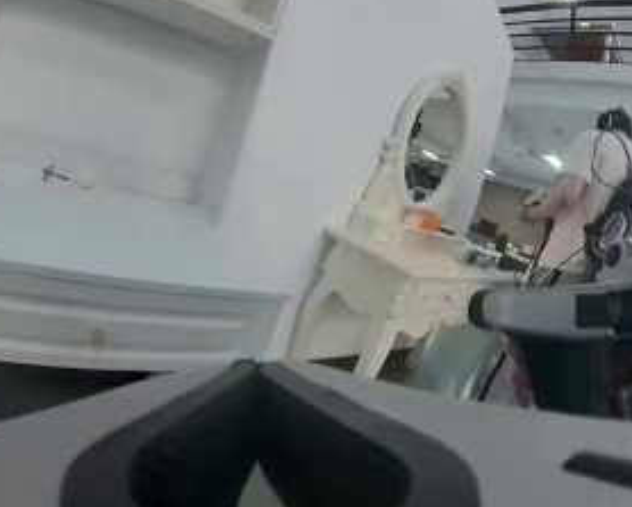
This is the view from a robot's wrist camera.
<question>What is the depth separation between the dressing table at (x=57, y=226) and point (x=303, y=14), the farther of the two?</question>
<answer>~559 mm</answer>
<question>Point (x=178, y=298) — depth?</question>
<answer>~480 mm</answer>
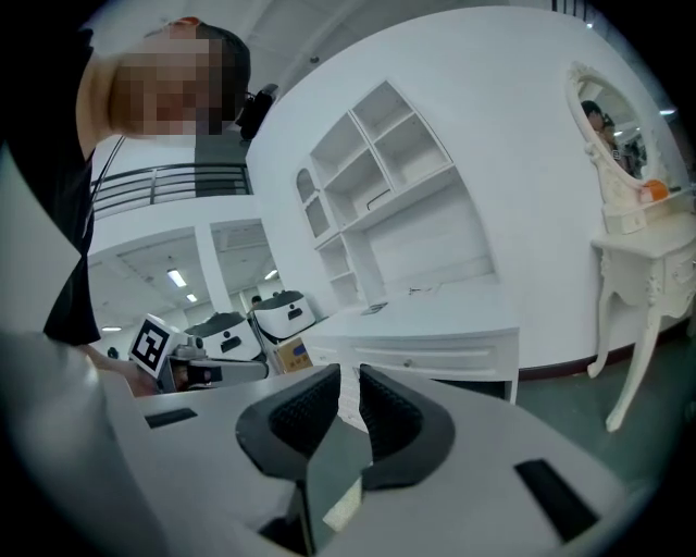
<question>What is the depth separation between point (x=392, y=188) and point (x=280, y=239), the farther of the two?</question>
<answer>~1277 mm</answer>
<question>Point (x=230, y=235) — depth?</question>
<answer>~2344 mm</answer>
